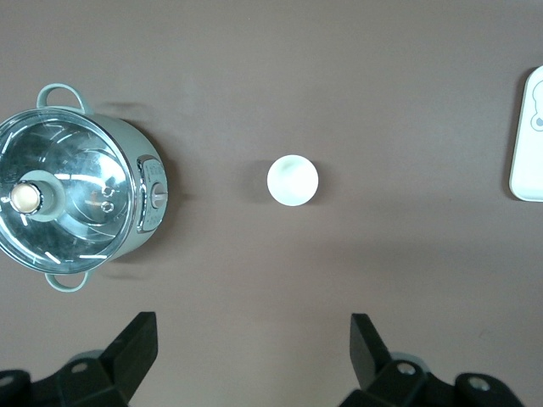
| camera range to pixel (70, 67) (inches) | 23 |
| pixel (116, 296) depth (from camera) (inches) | 25 |
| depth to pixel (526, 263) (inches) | 23 |
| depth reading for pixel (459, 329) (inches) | 24 |
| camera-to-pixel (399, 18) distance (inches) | 21 |
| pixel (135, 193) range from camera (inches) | 18 |
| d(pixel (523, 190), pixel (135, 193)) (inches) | 24 |
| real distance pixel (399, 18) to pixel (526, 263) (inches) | 19 |
